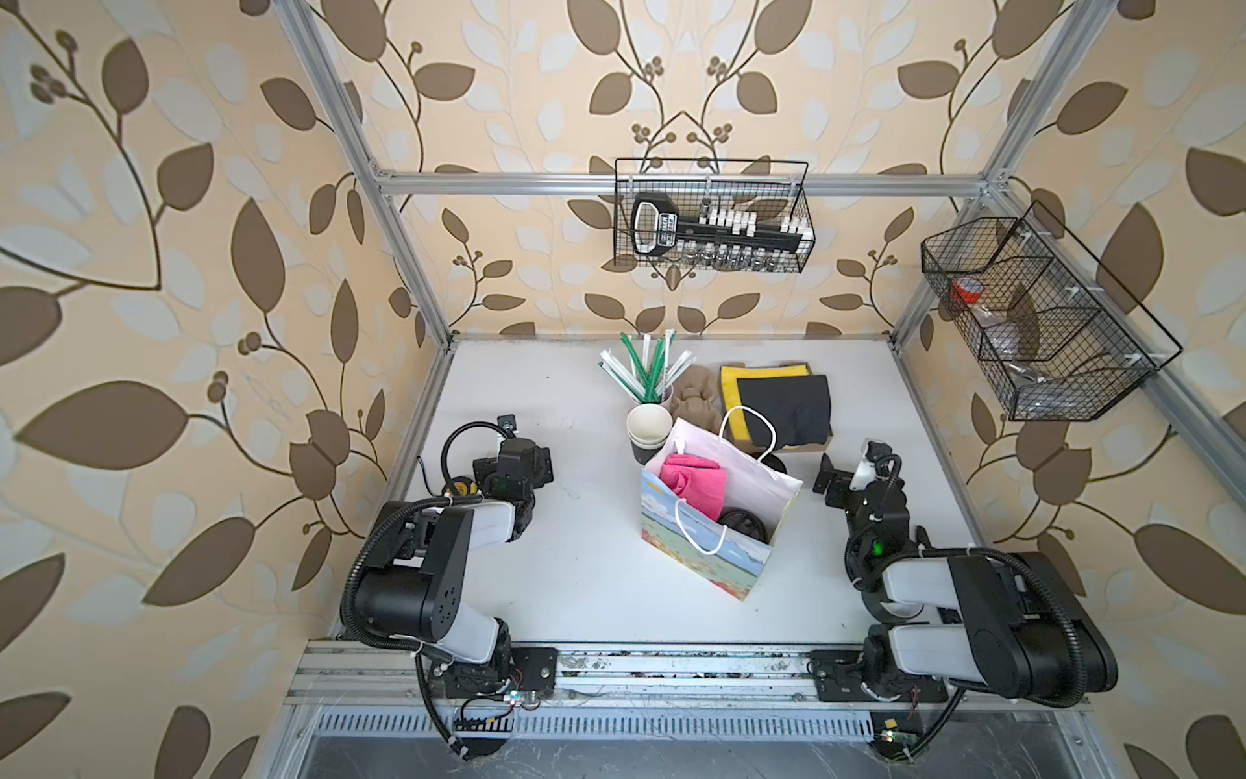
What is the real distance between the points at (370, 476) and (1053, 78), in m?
1.410
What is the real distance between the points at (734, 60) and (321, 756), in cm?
124.5
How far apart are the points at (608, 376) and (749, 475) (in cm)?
32.3
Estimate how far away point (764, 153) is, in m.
0.905
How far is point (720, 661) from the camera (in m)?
0.777
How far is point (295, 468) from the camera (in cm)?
74.5
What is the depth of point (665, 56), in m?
0.783
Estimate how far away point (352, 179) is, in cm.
90.6
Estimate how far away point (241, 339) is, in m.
0.659
